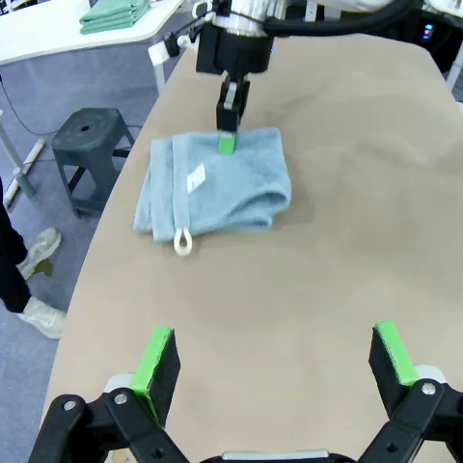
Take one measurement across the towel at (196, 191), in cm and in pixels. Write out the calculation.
Real size ≈ 20.3 cm
Opposite edges: (138, 203), (287, 173)
Size in the image = √((287 − 138)² + (203 − 173)²) = 152 px
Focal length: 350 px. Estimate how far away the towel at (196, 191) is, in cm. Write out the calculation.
Depth = focal length × real size / size in the image = 350 × 20.3 / 152 = 46.7 cm
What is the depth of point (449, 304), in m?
0.39
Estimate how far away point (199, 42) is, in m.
0.40
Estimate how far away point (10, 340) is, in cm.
114.6
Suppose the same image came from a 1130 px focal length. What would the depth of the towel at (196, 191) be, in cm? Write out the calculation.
Depth = focal length × real size / size in the image = 1130 × 20.3 / 152 = 150.9 cm
